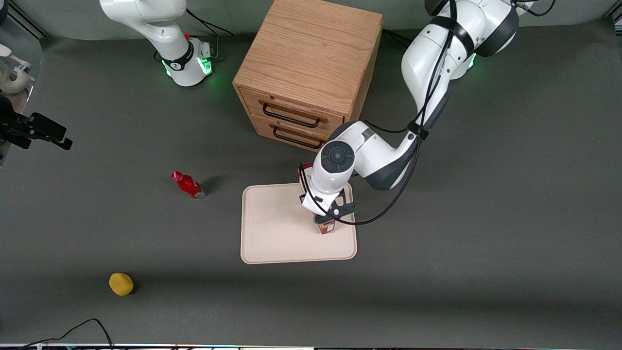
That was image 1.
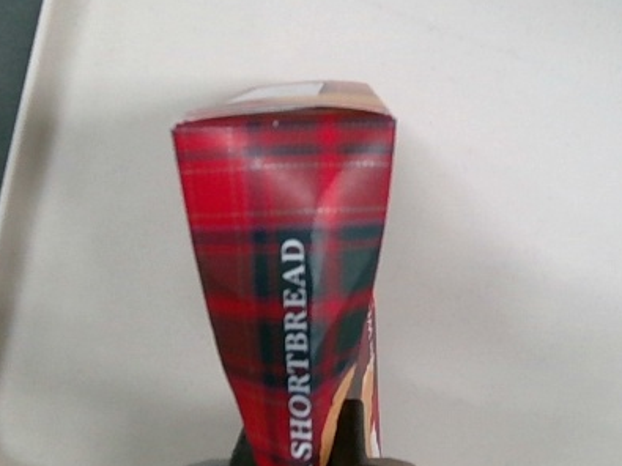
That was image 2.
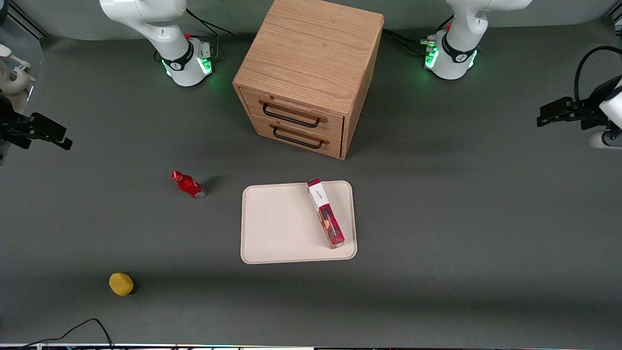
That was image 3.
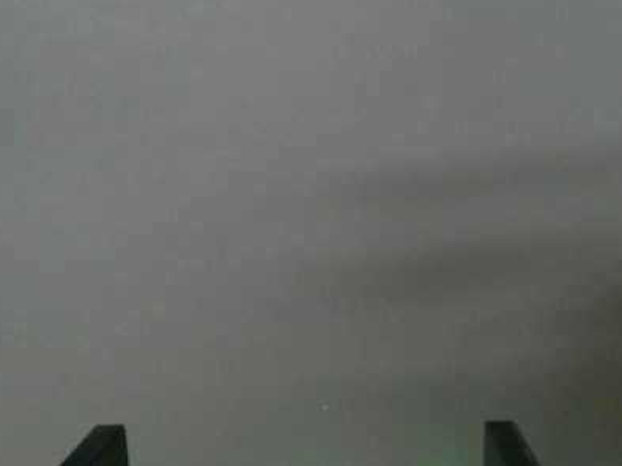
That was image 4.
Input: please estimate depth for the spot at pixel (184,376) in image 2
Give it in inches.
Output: 9.9 inches.
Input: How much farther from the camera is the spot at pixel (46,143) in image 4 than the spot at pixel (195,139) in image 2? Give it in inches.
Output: 18.6 inches.
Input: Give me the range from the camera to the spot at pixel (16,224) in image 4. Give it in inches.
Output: 23.6 inches.
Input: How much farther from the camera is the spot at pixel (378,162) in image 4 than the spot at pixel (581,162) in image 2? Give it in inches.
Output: 12.9 inches.
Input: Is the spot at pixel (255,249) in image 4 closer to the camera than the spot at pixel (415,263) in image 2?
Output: No.
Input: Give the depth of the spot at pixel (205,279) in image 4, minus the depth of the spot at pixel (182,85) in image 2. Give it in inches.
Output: 15.2 inches.
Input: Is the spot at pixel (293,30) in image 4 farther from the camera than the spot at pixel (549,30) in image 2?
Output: Yes.
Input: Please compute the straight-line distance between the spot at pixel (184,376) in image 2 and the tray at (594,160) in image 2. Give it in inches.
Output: 7.5 inches.
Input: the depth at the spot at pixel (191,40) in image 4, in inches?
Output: 21.2 inches.
